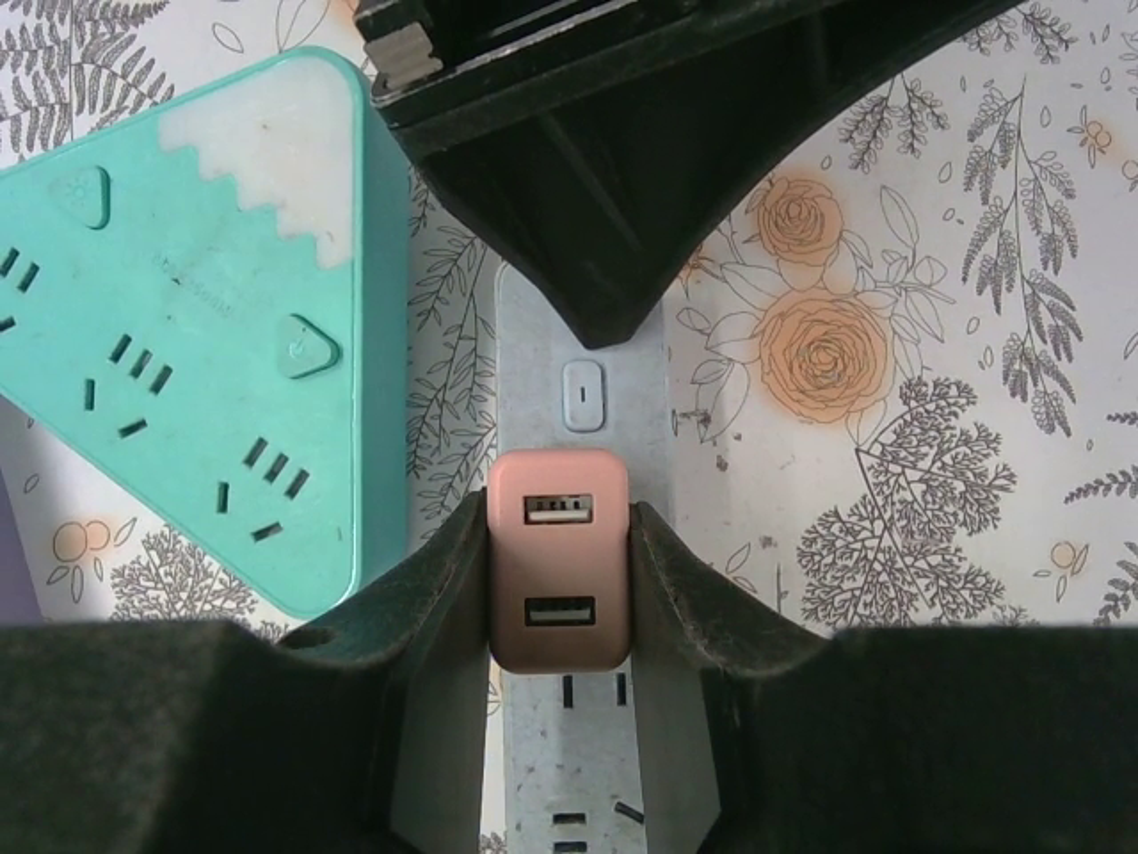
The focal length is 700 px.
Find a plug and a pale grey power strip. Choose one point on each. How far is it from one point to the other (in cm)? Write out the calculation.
Plug: pixel (559, 502), depth ≈ 12.5 cm
Pale grey power strip: pixel (575, 796), depth ≈ 16.3 cm
Gap across the image ≈ 7.3 cm
Depth gap = 16.3 − 12.5 = 3.8 cm
Distance = √(gap across the image² + depth gap²) = √(7.3² + 3.8²) = 8.2 cm
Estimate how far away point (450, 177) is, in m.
0.115
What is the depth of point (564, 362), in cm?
17.3
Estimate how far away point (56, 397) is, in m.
0.170
